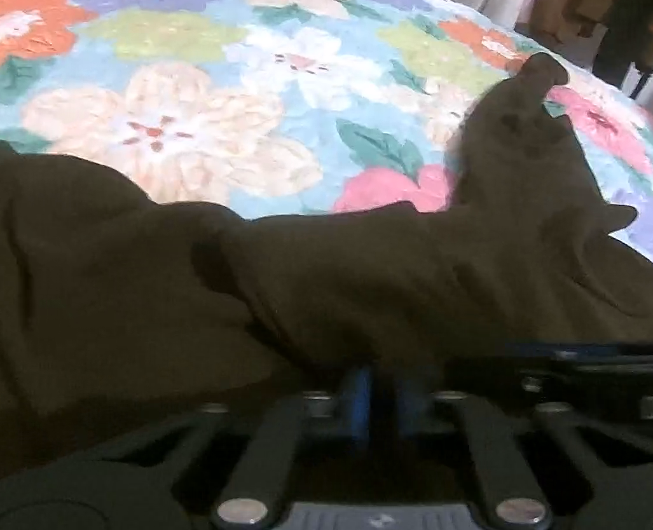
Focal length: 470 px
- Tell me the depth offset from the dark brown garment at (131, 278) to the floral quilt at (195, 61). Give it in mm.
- 146 millimeters
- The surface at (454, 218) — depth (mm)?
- 240 millimeters
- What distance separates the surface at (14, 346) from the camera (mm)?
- 129 millimeters
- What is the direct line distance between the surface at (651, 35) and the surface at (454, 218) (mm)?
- 949 millimeters
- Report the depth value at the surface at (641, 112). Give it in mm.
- 614 millimeters
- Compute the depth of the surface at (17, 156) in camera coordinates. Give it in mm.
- 174 millimeters
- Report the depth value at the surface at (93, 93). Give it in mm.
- 252 millimeters
